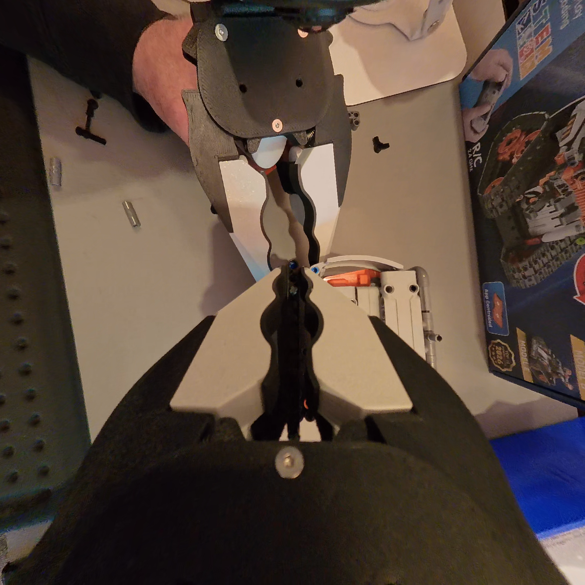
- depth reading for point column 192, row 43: 11 cm
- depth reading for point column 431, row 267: 26 cm
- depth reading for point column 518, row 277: 22 cm
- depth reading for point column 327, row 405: 7 cm
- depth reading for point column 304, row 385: 14 cm
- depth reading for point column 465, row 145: 27 cm
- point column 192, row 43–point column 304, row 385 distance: 18 cm
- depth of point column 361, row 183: 26 cm
